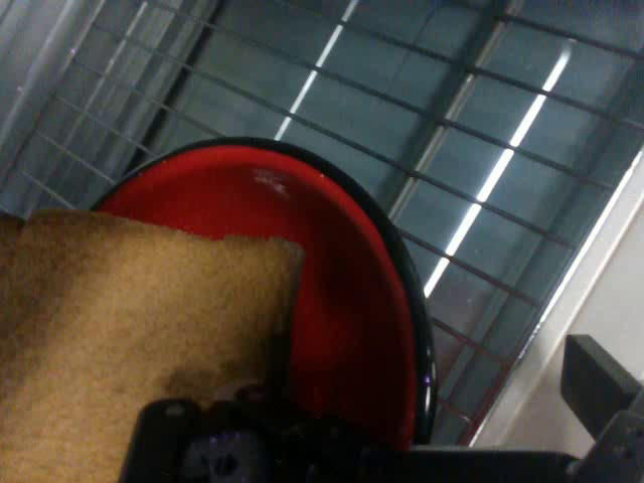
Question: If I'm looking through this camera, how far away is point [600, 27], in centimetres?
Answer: Around 26.5 cm

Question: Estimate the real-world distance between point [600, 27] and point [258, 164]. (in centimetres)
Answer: Around 16.4 cm

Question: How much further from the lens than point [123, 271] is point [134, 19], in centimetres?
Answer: Around 16.3 cm

